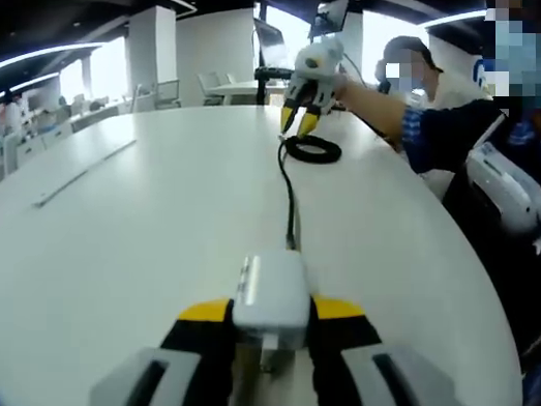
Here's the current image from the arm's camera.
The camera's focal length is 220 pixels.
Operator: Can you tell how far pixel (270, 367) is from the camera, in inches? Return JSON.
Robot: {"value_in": 3.5}
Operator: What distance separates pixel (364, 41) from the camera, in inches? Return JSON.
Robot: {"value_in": 134.3}
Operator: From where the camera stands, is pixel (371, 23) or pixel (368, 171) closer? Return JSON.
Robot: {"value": "pixel (368, 171)"}
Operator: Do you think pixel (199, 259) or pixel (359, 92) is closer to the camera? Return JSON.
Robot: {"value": "pixel (199, 259)"}
